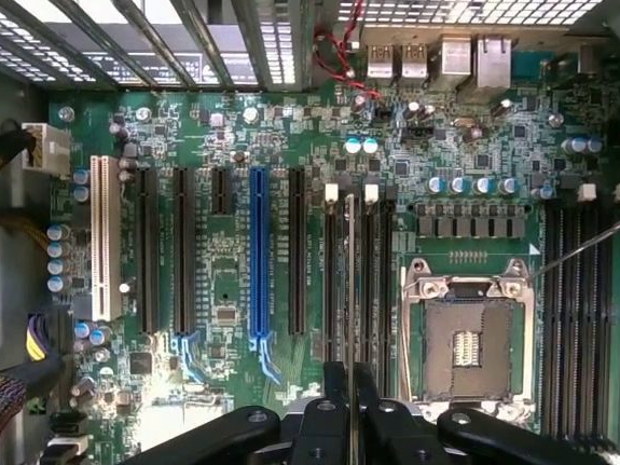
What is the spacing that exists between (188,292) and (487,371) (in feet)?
0.564

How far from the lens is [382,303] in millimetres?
233

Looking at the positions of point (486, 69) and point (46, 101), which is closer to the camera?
point (486, 69)

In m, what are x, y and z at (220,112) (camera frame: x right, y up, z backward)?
(-0.049, 0.065, -0.235)

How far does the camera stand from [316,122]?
0.772 feet

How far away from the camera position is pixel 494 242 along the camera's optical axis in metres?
0.236

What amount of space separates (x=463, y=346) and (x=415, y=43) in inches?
6.46

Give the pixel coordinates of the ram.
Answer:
(350,295)

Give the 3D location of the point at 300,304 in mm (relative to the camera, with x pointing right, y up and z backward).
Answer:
(-5, -39, -227)

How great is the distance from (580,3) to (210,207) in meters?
0.196

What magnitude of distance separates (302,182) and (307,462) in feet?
0.535

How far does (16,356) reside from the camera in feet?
0.706

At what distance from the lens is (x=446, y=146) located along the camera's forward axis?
0.236 m

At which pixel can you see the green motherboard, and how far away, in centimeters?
[220,144], 23.5 centimeters

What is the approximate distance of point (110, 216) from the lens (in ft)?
0.726

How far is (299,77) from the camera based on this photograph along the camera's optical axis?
0.213 meters

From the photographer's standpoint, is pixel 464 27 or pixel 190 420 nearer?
pixel 464 27

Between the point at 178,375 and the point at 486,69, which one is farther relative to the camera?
the point at 178,375

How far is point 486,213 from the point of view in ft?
0.774
